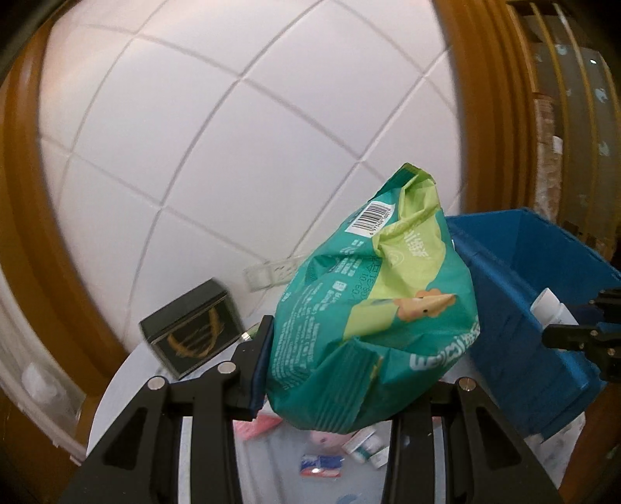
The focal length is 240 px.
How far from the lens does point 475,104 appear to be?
1.732 ft

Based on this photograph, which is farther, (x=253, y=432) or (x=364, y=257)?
(x=253, y=432)

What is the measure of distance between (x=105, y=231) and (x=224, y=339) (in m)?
0.528

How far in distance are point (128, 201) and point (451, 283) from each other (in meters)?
0.774

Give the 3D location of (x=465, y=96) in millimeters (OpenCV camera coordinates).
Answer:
(548, -586, 549)

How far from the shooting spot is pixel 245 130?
55.5 centimetres

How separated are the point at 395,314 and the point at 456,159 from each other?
37.29 inches

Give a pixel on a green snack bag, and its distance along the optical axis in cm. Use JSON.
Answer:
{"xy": [373, 310], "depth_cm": 7.1}

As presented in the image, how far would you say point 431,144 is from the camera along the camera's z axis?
0.685 meters

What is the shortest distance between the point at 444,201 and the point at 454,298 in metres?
0.913

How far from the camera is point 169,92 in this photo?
1.447 ft

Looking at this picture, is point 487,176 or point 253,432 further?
point 487,176

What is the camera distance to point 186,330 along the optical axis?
558 mm

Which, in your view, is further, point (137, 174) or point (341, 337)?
point (137, 174)

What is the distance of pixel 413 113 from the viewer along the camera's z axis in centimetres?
62.2

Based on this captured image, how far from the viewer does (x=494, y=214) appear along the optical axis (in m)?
0.560

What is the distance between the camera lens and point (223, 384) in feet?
0.231

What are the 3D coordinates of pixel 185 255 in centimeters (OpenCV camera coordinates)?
(-38.3, -2.1, 66.3)
